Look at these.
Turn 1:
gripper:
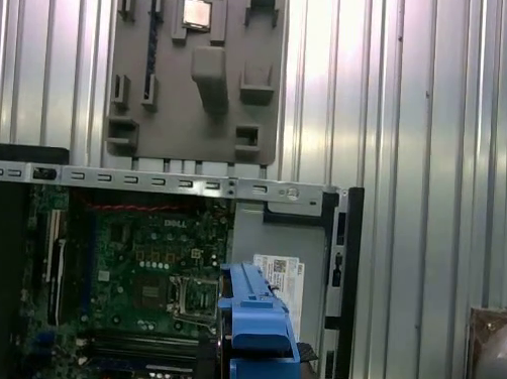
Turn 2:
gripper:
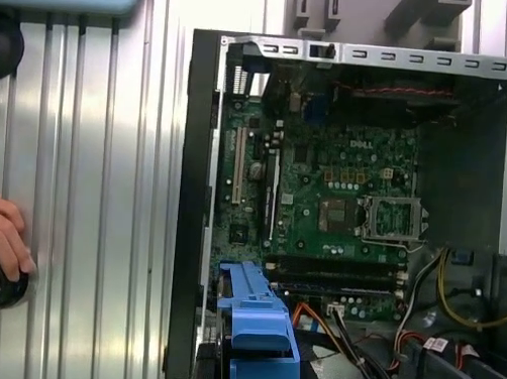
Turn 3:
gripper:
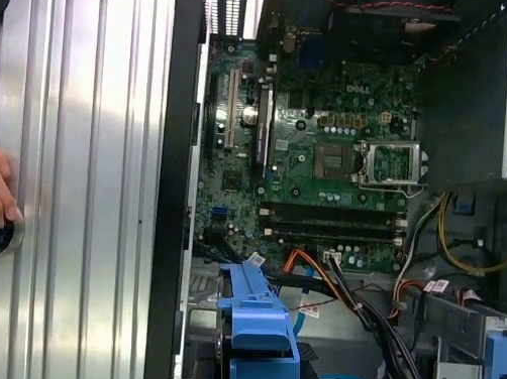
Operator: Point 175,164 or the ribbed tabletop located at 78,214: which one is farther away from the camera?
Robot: The ribbed tabletop located at 78,214, I'd say.
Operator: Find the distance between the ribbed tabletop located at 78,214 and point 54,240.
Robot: 4.1 cm or so.
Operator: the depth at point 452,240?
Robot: It's about 46.6 cm away.
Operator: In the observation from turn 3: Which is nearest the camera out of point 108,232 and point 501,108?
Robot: Looks like point 501,108.
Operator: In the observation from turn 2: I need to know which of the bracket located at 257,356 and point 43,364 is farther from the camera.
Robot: Farther: point 43,364
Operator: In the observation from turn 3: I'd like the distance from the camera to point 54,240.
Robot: I'd estimate 44.5 cm.
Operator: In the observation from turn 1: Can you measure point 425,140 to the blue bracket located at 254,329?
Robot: Roughly 45.4 cm.
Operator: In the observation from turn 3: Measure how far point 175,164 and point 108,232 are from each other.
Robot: Straight line: 20.9 cm.
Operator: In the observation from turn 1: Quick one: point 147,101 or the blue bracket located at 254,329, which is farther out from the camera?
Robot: I'd go with point 147,101.
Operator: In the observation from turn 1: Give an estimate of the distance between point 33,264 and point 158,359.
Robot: Around 18.8 cm.
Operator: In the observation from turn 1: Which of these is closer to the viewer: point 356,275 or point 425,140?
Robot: Pretty sure it's point 356,275.
